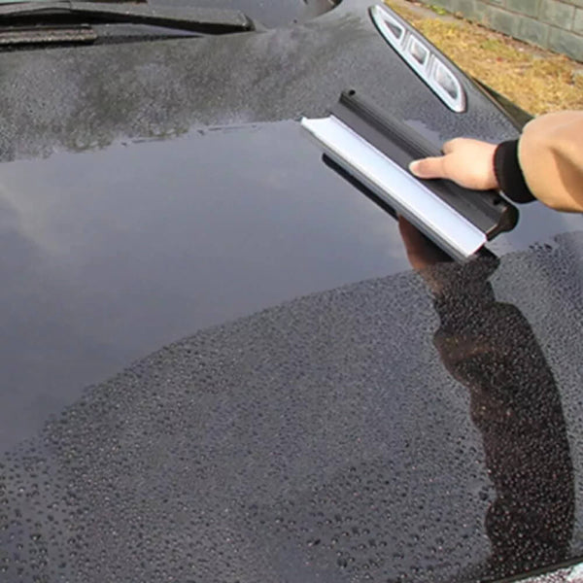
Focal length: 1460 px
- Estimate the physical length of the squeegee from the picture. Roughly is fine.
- about 1 foot
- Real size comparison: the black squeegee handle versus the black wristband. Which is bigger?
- the black squeegee handle
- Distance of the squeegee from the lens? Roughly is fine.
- about 6 feet
